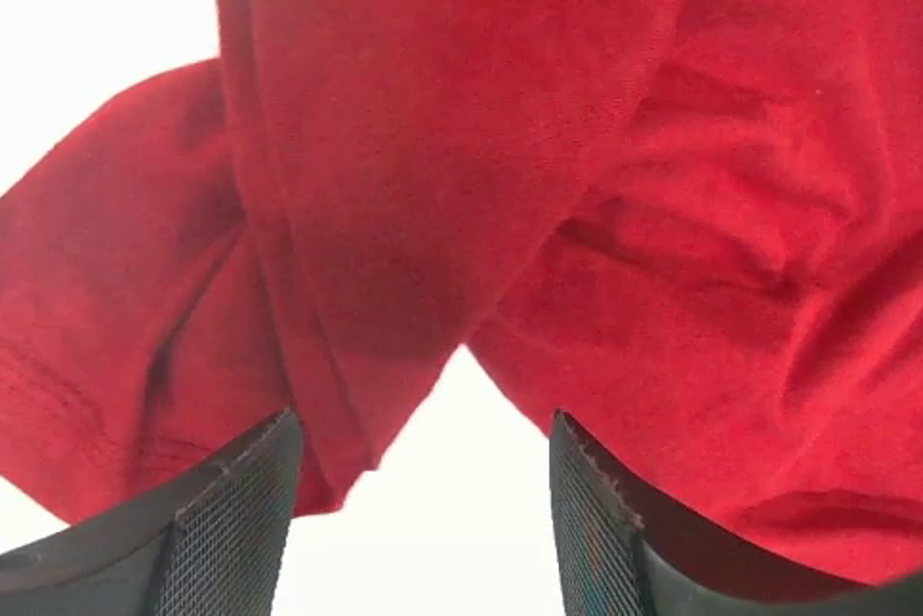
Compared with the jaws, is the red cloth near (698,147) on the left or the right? right
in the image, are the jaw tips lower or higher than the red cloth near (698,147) lower
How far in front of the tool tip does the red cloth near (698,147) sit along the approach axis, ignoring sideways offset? 8 centimeters
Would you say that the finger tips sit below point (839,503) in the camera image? no
